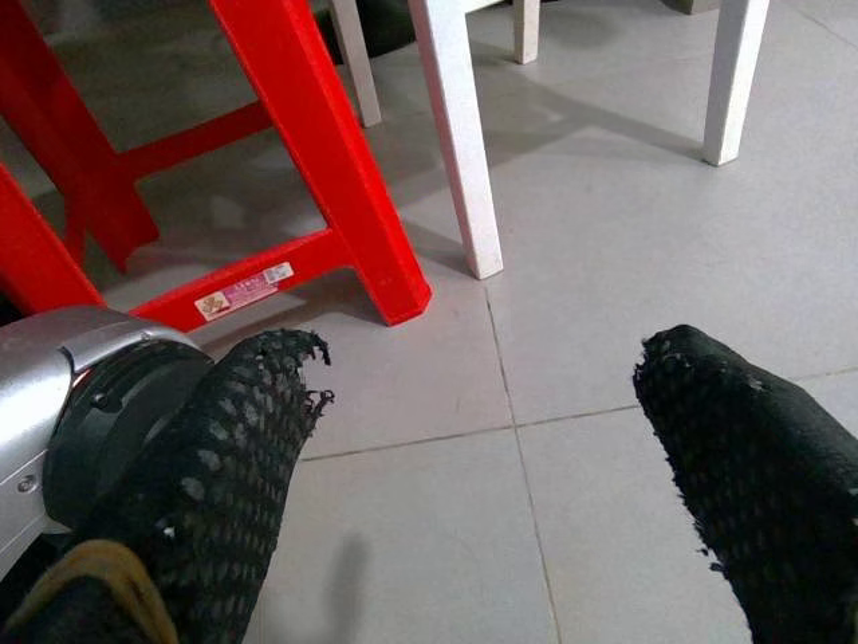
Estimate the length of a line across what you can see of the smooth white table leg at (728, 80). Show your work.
Real size ≈ 4.5 cm
Endpoints: (712, 77), (752, 85)
Size in pixels = √((752 − 712)² + (85 − 77)²) = 41 px
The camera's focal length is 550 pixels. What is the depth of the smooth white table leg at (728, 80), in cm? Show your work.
Depth = focal length × real size / size in pixels = 550 × 4.5 / 41 = 60.4 cm
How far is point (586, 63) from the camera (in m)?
0.881
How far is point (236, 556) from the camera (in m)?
0.067
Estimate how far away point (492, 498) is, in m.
0.457
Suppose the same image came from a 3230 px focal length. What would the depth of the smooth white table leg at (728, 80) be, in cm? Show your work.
Depth = focal length × real size / size in pixels = 3230 × 4.5 / 41 = 354.5 cm
